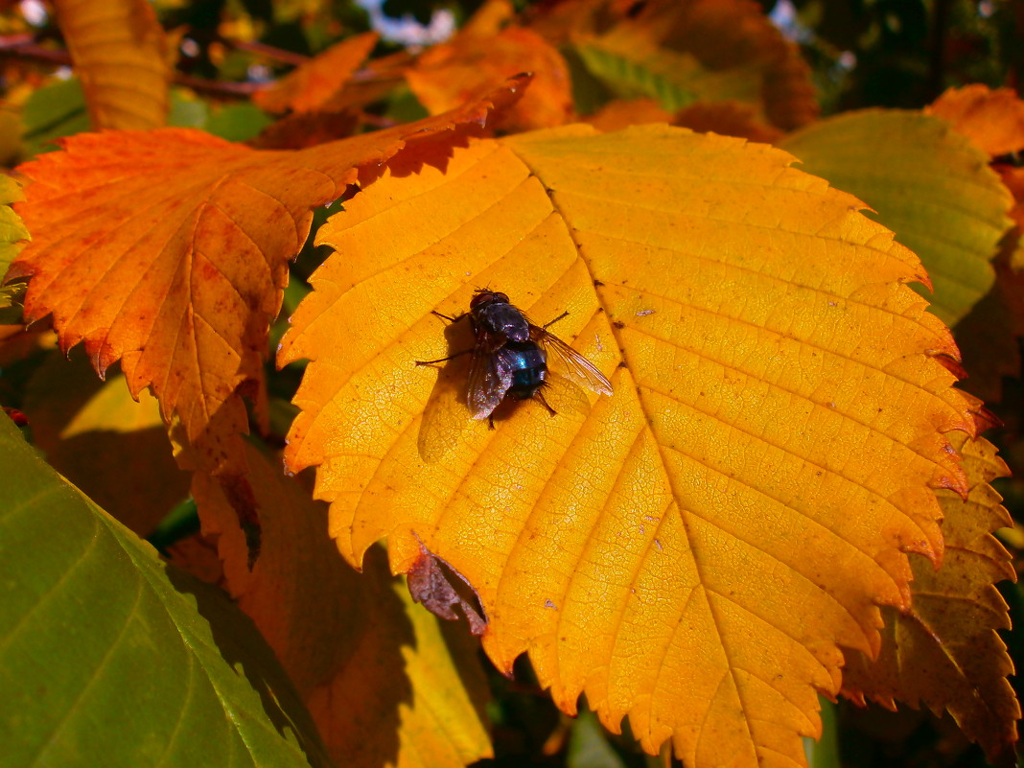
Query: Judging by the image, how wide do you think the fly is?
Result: I'd say 9 millimeters.
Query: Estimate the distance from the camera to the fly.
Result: Around 101 millimeters.
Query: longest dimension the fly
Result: I'd put the fly at 16 millimeters.
